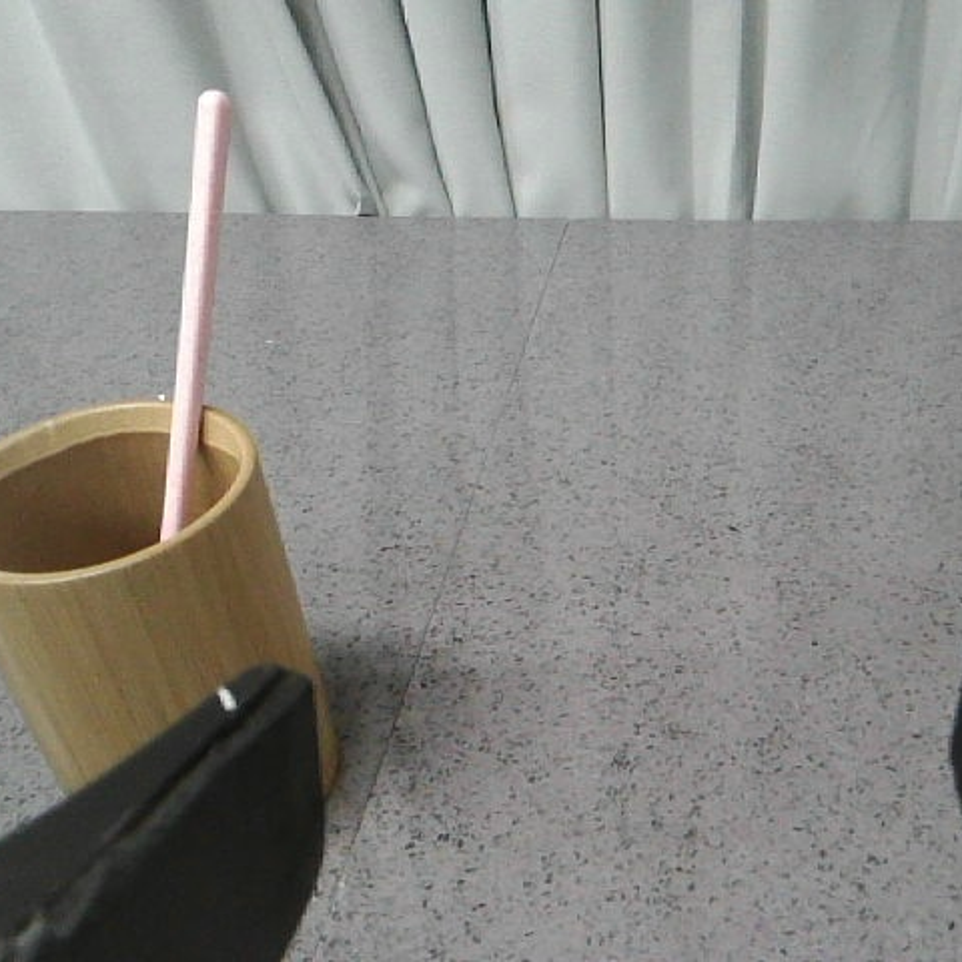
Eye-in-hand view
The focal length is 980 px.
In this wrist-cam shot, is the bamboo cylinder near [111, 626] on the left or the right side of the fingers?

Looks like left.

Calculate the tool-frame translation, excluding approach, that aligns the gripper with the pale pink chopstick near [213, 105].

Go 106 mm left and 66 mm up.

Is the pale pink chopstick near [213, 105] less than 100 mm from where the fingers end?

no

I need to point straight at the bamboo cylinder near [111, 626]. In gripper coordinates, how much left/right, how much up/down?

Move the gripper 127 mm left and 54 mm down.

